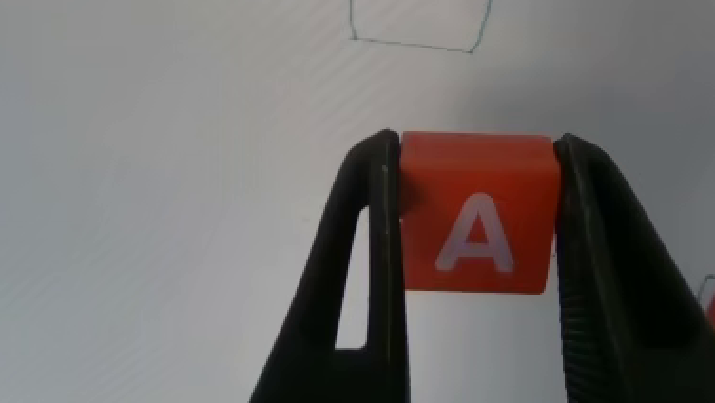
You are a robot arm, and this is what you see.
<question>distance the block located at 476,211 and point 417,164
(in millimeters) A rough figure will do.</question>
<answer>14 mm</answer>
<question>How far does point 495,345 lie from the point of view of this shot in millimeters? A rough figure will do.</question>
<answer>246 mm</answer>
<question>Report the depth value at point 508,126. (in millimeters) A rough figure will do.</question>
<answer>201 mm</answer>
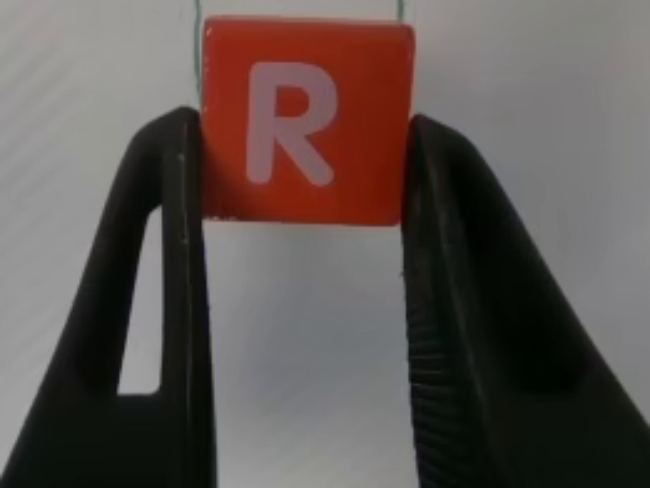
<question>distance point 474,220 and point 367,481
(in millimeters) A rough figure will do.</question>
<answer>111 mm</answer>
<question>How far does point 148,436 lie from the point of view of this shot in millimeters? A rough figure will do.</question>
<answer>77 mm</answer>
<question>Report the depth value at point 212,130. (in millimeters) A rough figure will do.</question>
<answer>115 mm</answer>
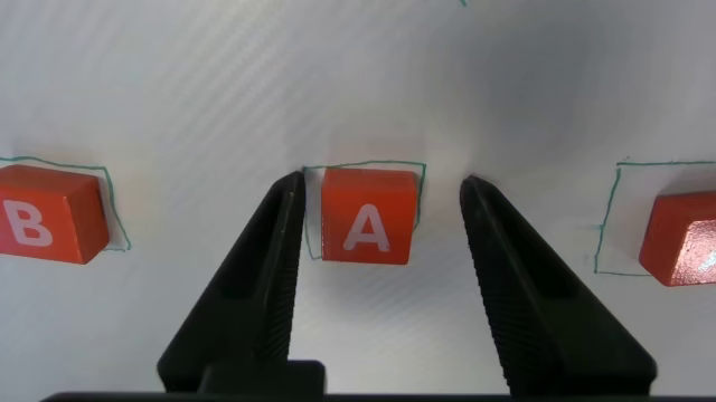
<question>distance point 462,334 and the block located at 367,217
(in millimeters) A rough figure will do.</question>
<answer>82 mm</answer>
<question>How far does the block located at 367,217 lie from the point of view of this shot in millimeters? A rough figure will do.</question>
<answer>116 mm</answer>
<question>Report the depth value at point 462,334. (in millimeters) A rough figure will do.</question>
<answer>159 mm</answer>
